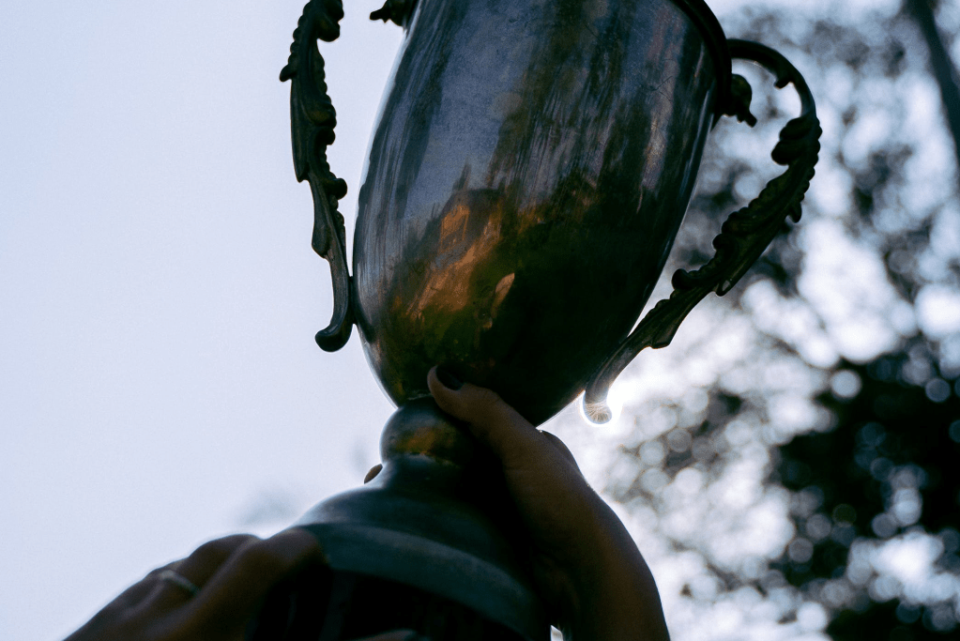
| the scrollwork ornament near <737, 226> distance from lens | 58 centimetres |
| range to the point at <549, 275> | 52 centimetres |
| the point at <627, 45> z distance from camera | 55 centimetres |
